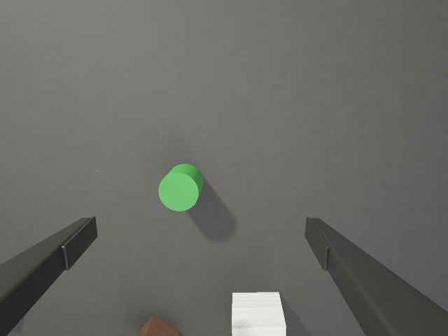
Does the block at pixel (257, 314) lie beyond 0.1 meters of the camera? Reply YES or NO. YES
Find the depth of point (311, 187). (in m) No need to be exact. 0.23 meters
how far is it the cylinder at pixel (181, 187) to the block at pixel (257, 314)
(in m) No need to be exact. 0.12 meters
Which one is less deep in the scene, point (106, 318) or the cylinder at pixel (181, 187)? the cylinder at pixel (181, 187)
